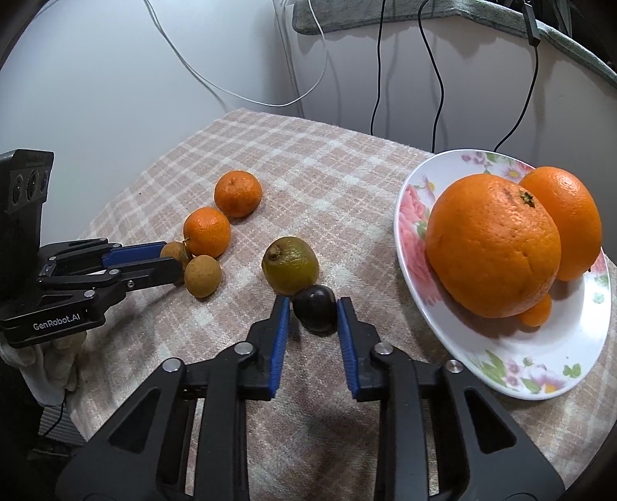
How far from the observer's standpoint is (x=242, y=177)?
0.17m

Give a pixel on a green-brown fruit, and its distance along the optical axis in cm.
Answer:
(290, 265), 12.2 cm

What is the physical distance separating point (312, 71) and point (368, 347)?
1.677ft

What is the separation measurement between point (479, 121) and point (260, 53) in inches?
16.41

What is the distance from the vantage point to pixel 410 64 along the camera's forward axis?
10.71 inches

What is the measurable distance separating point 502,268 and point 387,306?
2.76 inches

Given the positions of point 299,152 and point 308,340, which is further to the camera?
point 299,152

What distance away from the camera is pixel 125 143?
0.846ft

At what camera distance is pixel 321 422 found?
9.1cm

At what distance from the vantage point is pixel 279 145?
251 millimetres

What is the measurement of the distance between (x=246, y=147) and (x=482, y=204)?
258mm

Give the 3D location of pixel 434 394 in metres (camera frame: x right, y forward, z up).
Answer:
(0.043, 0.061, -0.052)

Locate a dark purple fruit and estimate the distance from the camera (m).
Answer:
(314,308), 0.112 m

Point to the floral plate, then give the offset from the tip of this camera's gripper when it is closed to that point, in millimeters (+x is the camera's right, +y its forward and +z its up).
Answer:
(498,358), offset (82, -58, -15)

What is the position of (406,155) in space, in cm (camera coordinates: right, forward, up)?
(9.3, 20.5, 8.5)

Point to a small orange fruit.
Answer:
(536, 312)

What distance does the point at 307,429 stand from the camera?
89 millimetres

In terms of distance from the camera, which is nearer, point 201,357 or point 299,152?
point 201,357

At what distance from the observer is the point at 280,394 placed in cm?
10.3

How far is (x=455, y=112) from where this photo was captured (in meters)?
0.28

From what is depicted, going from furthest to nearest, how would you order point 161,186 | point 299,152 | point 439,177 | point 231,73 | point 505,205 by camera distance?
point 231,73
point 161,186
point 299,152
point 439,177
point 505,205
